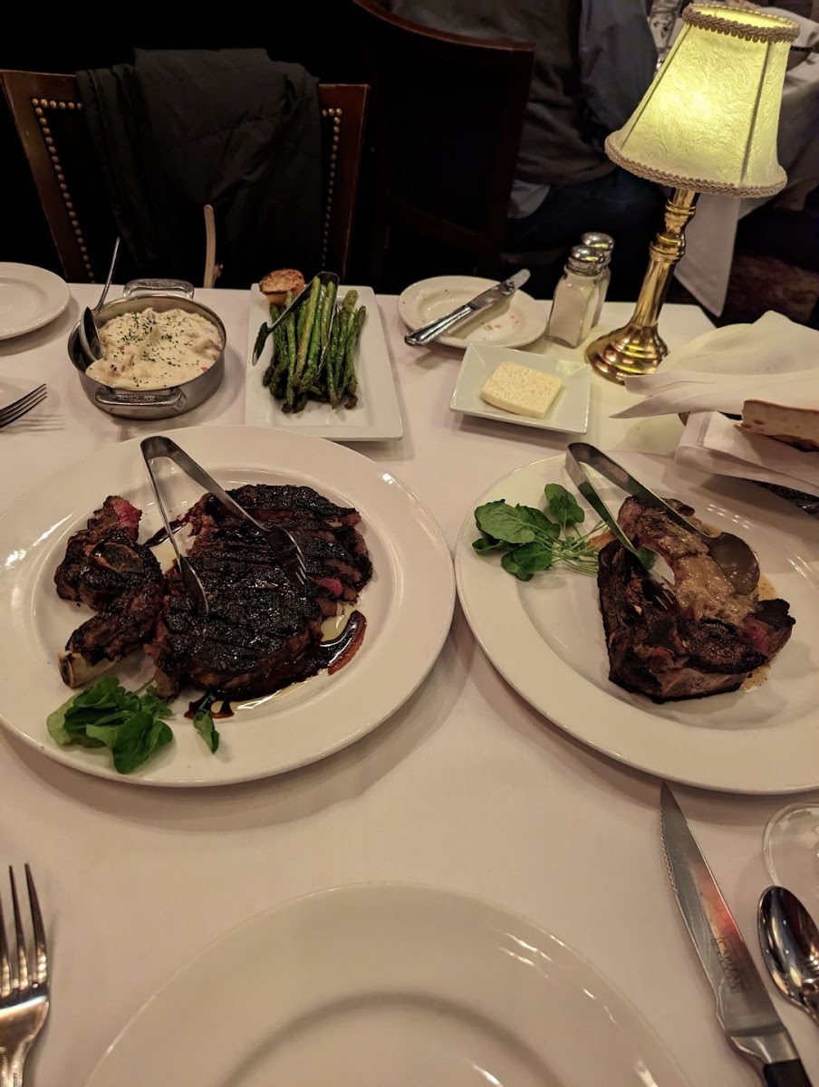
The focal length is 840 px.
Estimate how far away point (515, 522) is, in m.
0.64
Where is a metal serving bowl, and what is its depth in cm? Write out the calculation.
Position in the image: (150, 397)
Edges: (134, 418), (171, 279)
Size in pixels = √((171 - 134)² + (418 - 279)²) = 144 px
Actual size ≈ 12.8 cm
Depth = focal length × actual size / size in pixels = 840 × 12.8 / 144 = 74.7 cm
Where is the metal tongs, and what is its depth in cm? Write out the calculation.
Position in the image: (622, 478)
Edges: (565, 458), (755, 587)
Size in pixels = √((755 - 565)² + (587 - 458)²) = 230 px
Actual size ≈ 17.5 cm
Depth = focal length × actual size / size in pixels = 840 × 17.5 / 230 = 63.9 cm
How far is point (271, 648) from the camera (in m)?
0.55
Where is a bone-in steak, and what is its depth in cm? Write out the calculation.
Position in the image: (233, 583)
Edges: (63, 597), (370, 569)
Size in pixels = √((370 - 63)² + (597 - 569)²) = 308 px
Actual size ≈ 21.3 cm
Depth = focal length × actual size / size in pixels = 840 × 21.3 / 308 = 58.1 cm
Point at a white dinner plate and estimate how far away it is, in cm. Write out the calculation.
Position in the image: (326, 417)
Edges: (247, 365), (397, 399)
Size in pixels = √((397 - 247)² + (399 - 365)²) = 154 px
Actual size ≈ 14.1 cm
Depth = focal length × actual size / size in pixels = 840 × 14.1 / 154 = 76.9 cm
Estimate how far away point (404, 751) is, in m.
0.55
